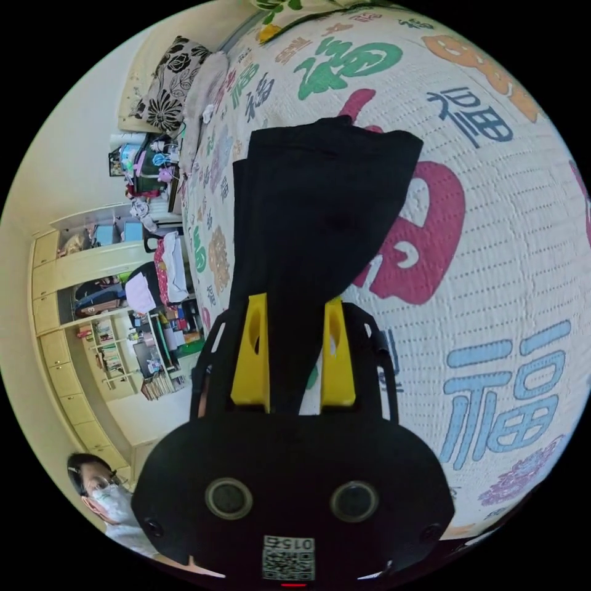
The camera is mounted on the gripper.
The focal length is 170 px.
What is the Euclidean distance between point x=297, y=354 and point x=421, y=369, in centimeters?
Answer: 10.9 cm
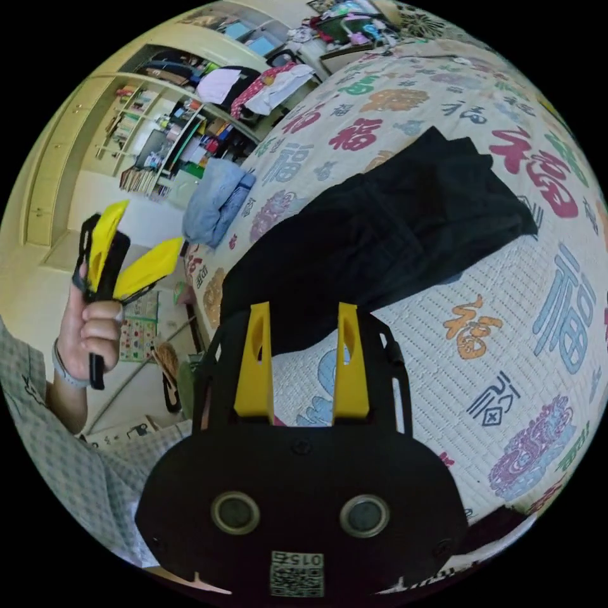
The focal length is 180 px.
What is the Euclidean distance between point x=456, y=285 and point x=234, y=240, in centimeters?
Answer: 44.9 cm
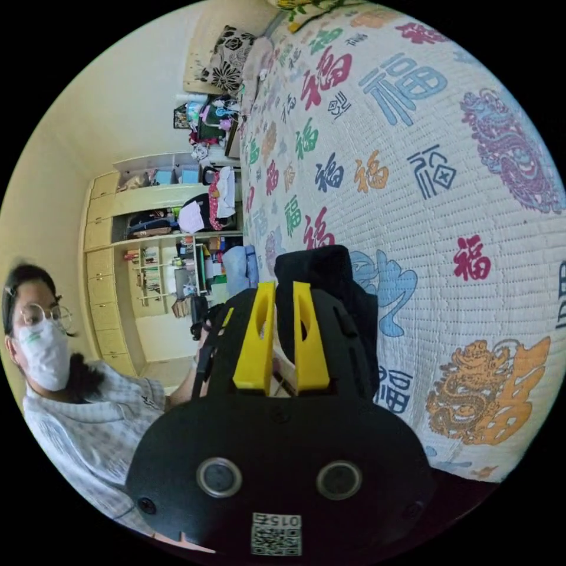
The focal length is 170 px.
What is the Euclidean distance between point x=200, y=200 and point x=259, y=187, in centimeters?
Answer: 115.7 cm
